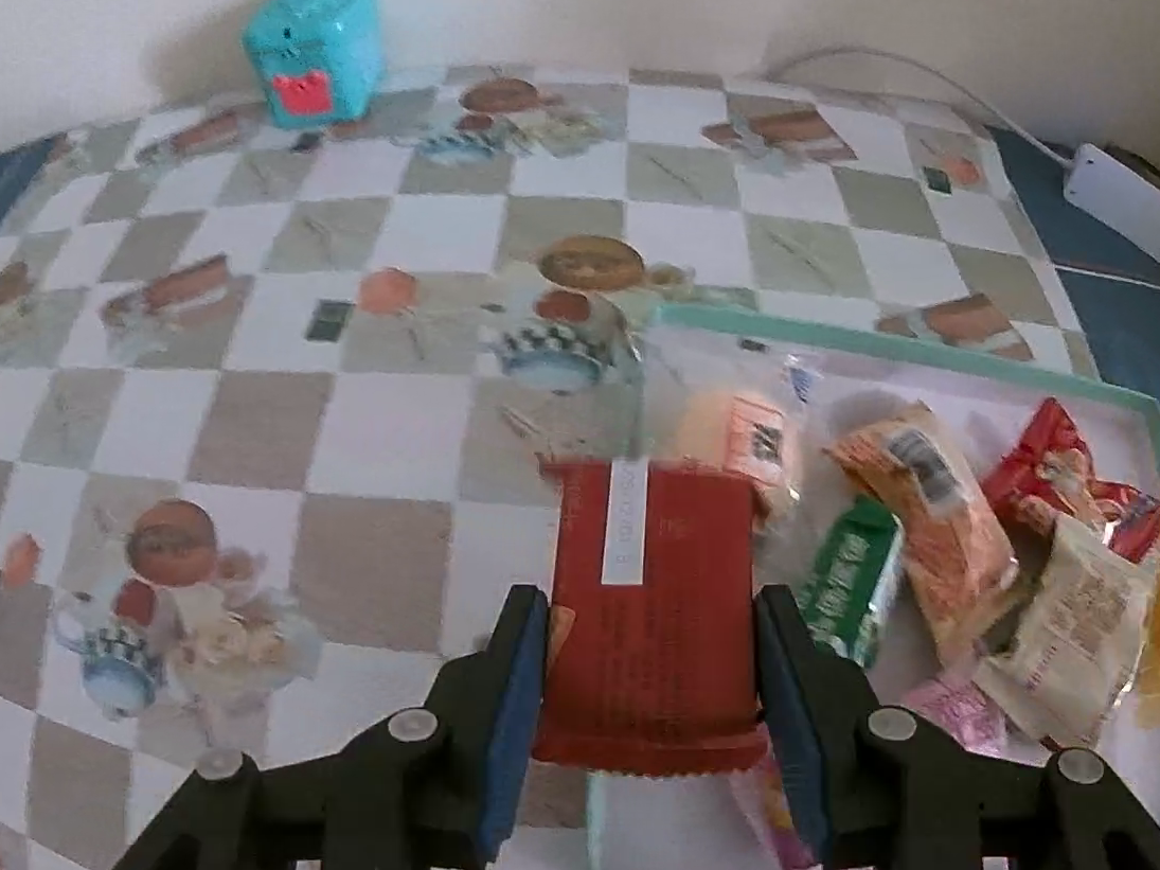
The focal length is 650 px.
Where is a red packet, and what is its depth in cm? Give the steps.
Location: (648, 658)
Edge pixels: (553, 609), (751, 629)
Span in the image = sqrt((751 - 553)^2 + (629 - 609)^2) = 199 px
Actual span: about 3.4 cm
Depth = focal length * actual span / span in the image = 650 * 3.4 / 199 = 11.1 cm
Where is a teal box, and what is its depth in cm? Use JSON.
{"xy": [314, 40], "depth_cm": 30.4}
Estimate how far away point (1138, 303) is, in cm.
36.9
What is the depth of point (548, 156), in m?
0.363
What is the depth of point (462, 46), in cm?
40.0
